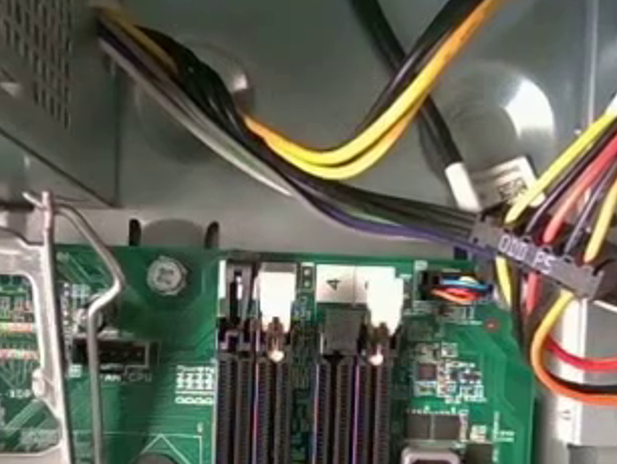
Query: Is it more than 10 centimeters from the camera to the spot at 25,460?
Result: yes
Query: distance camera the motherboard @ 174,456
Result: 16.4 centimeters
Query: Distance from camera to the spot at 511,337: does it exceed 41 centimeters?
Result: no
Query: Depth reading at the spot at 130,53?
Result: 15.8 centimeters
